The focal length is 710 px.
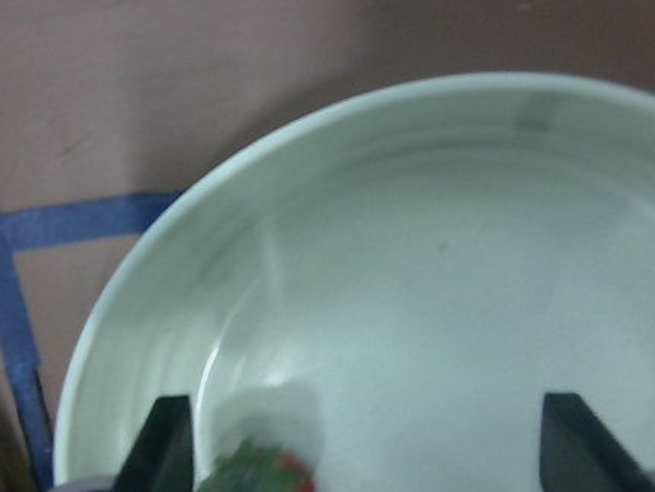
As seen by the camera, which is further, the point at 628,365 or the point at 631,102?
the point at 628,365

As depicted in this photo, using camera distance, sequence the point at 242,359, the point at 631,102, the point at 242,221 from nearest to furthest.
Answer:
the point at 631,102, the point at 242,221, the point at 242,359

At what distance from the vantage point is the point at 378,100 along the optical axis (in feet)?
0.459

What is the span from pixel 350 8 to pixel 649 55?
0.225 ft

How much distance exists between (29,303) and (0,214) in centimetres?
2.4

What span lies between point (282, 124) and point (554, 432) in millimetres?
88

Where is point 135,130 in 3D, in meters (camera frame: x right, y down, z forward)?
(-0.044, -0.026, 0.162)

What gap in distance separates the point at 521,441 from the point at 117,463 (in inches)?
4.15

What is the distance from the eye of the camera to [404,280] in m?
0.174

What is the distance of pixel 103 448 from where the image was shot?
17.1 cm

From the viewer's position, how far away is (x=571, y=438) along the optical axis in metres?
0.130

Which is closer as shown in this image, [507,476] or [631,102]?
[631,102]

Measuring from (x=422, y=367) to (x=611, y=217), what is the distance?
0.192 ft

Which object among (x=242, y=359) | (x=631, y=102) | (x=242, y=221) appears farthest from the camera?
(x=242, y=359)

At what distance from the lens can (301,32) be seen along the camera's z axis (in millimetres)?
156

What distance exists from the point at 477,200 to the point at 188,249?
67 millimetres

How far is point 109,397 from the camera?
0.167m

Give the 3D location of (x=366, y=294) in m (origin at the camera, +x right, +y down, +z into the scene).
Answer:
(0.010, 0.012, 0.174)

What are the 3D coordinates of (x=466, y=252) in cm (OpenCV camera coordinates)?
(3.4, 0.1, 17.2)

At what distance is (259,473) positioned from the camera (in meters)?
0.187

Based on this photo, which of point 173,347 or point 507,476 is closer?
point 173,347

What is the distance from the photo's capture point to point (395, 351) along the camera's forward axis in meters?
0.180

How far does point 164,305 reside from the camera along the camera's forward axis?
0.535 ft
